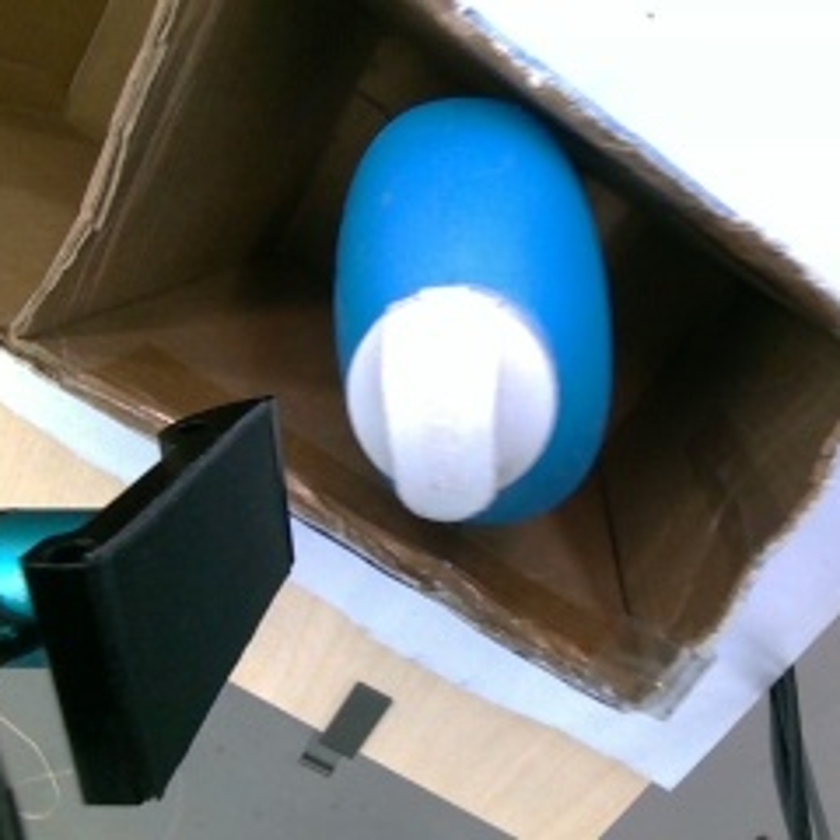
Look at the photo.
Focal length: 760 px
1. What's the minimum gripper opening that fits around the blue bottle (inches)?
2
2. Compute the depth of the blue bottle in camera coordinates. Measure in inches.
4
